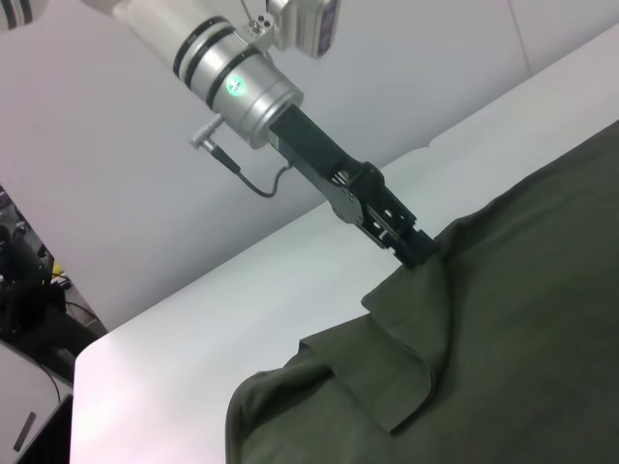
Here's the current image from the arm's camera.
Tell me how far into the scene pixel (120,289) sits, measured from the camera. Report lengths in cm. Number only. 88.5
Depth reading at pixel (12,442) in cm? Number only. 163.3
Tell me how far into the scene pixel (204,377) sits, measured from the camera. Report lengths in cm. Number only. 62.6
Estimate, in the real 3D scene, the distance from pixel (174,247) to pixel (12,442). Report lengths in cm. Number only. 111.8
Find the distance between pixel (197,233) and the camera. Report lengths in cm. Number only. 89.5
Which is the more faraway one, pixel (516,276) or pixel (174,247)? pixel (174,247)
